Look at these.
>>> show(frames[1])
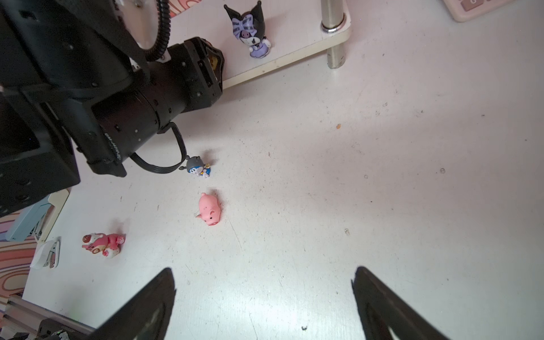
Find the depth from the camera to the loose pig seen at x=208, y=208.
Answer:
About 30.6 centimetres.
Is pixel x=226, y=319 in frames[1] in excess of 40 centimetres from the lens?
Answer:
Nope.
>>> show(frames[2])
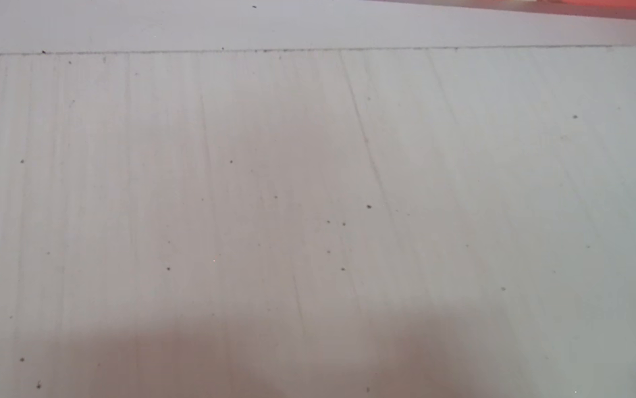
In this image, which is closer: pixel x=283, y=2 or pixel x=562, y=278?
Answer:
Pixel x=562, y=278.
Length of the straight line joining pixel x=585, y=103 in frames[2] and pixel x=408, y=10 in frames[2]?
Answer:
About 15.4 centimetres.
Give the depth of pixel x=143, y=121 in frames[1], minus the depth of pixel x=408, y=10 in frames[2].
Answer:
-14.9 centimetres.
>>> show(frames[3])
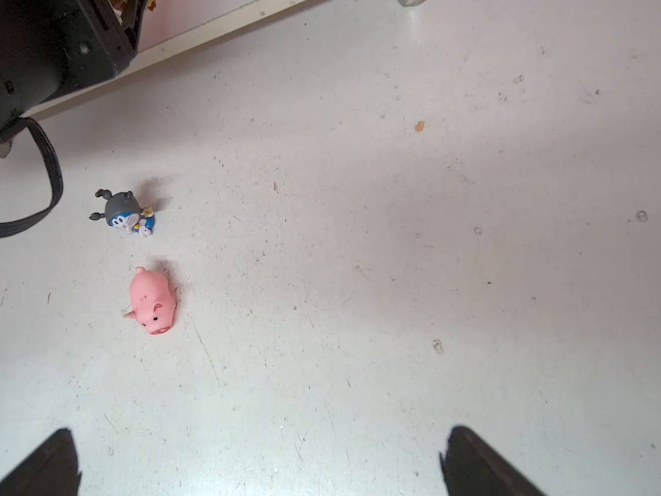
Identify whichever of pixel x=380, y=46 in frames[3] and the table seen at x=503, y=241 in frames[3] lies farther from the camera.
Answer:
Pixel x=380, y=46 in frames[3].
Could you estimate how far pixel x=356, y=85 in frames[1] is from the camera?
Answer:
About 28.7 centimetres.
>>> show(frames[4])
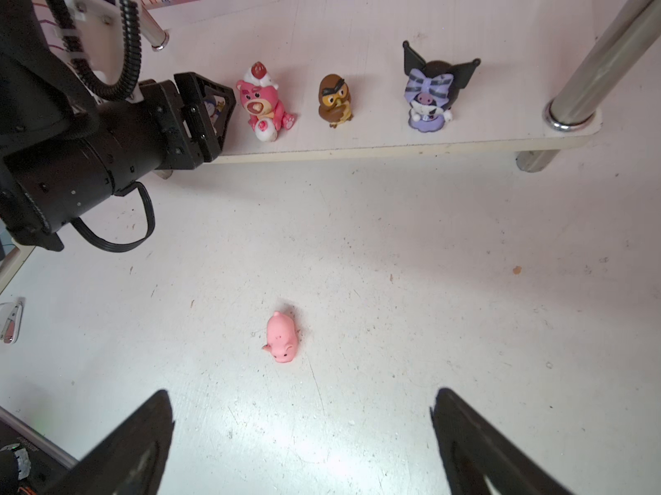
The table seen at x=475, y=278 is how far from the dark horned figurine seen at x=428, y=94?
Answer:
About 16.7 centimetres.
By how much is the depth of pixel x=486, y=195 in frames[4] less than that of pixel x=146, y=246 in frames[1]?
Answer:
6.6 centimetres.
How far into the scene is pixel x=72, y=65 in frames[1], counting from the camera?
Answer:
About 12.5 centimetres.
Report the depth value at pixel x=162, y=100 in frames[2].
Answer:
About 15.0 centimetres.
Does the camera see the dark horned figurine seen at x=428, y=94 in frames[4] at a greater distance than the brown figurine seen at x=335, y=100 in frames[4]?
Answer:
Nope.
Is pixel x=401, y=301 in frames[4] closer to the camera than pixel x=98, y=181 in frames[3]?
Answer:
Yep.
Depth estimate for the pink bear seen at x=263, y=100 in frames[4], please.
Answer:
About 26.0 centimetres.
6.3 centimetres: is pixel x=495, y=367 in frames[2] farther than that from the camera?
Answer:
Yep.
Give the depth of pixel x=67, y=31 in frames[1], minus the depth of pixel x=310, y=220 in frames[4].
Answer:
-22.2 centimetres.
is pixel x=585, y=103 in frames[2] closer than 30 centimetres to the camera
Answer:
Yep.
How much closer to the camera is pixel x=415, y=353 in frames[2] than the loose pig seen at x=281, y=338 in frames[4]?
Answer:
15.2 centimetres.
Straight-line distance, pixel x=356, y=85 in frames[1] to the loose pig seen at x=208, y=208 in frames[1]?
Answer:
About 29.0 centimetres.
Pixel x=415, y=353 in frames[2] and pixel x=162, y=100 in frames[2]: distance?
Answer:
About 10.7 centimetres.
